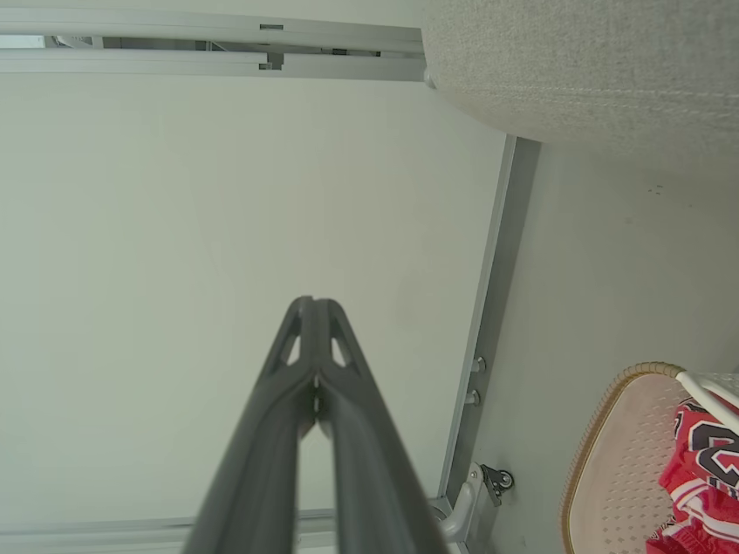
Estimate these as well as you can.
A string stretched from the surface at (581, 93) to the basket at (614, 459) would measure 16 inches.
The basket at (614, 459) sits 20 inches from the camera.
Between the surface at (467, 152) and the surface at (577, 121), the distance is 20 inches.
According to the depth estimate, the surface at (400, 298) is 33 inches from the camera.
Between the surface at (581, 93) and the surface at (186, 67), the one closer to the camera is the surface at (581, 93).
